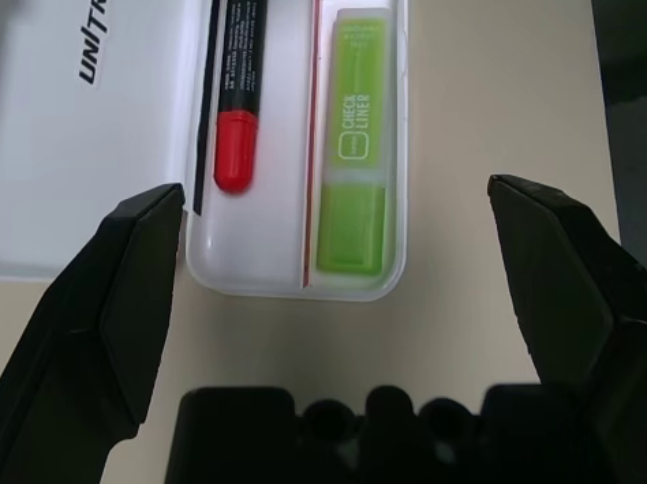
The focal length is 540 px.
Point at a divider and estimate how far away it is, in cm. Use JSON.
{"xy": [318, 124], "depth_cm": 23.2}
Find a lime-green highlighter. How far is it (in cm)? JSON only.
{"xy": [354, 137], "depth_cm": 22.3}
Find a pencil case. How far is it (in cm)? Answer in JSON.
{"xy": [279, 247], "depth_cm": 22.2}
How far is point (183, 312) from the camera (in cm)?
22.3
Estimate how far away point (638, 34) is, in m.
0.378
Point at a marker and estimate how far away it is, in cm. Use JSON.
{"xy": [243, 55], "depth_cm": 23.3}
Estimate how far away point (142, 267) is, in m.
0.100
